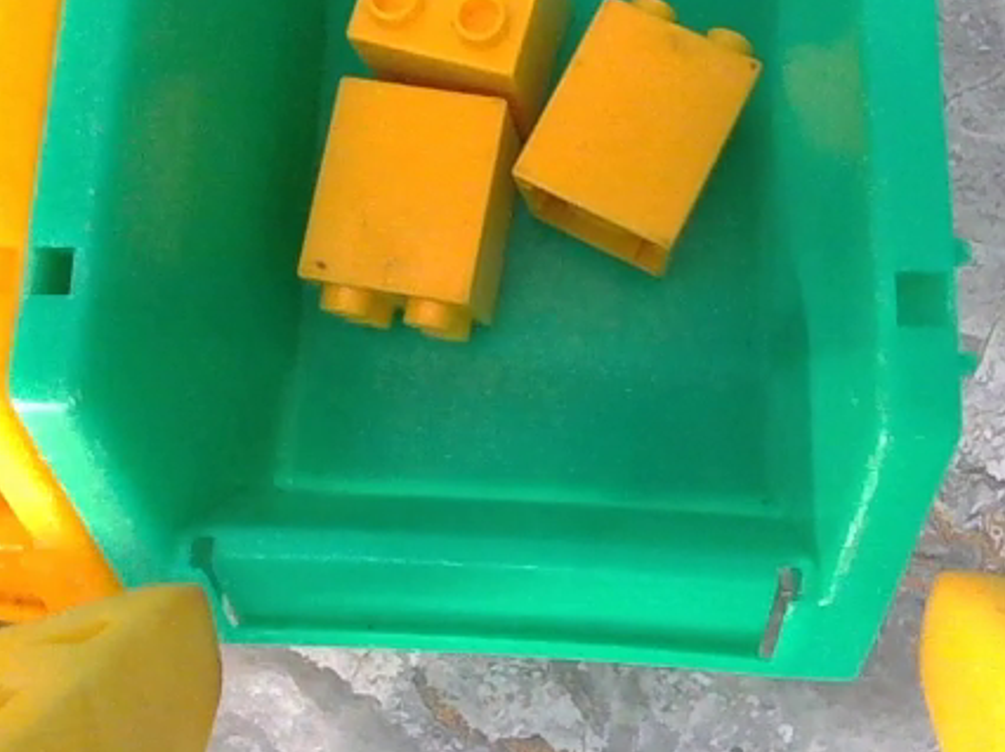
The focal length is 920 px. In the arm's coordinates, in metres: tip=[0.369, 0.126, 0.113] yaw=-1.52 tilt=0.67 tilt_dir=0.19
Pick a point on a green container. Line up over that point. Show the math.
Green container: pixel (647, 465)
Going straight down, the gripper lands at: (603, 575)
Error right in the image ≈ 0.006 m
Error up in the image ≈ 0.018 m
Image right, in the arm's axes = (cos(yaw), sin(yaw)) = (cos(-1.52), sin(-1.52)) = (0.051, -0.999)
Image up, in the arm's axes = (-sin(yaw), cos(yaw)) = (0.999, 0.051)
Move = error right · image right + error up · image up = 0.006 · (0.051, -0.999) + 0.018 · (0.999, 0.051) = (0.018, -0.005) m
Target = tip + move = (0.369, 0.126) + (0.018, -0.005) = (0.387, 0.121) m
Length of the move = √(0.018² + (-0.005)²) = 0.019 m
Lined up before moving (within 0.02 m)? 0.019 < 0.02, so yes
